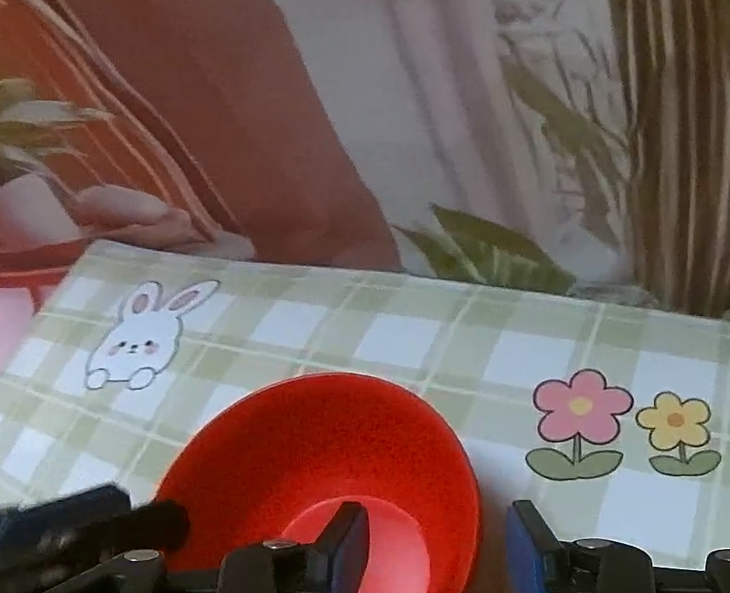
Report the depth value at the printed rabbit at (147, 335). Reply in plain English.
Relative to the camera, the printed rabbit at (147, 335) sits at a depth of 38 centimetres.
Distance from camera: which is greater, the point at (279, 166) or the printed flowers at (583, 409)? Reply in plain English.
Between the point at (279, 166) and the printed flowers at (583, 409), the object deeper in the scene is the point at (279, 166).
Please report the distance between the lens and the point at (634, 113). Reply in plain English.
The z-distance from the camera to the point at (634, 113) is 24 centimetres.
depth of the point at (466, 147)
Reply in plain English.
From where the picture was taken, the point at (466, 147) is about 30 centimetres away.
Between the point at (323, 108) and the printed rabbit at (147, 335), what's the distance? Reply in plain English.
A straight line from the point at (323, 108) to the printed rabbit at (147, 335) would be 18 centimetres long.
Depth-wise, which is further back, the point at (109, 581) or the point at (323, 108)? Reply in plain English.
Of the point at (109, 581) and the point at (323, 108), the more distant from the viewpoint is the point at (323, 108).
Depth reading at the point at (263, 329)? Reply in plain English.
Relative to the camera, the point at (263, 329) sits at a depth of 35 centimetres.
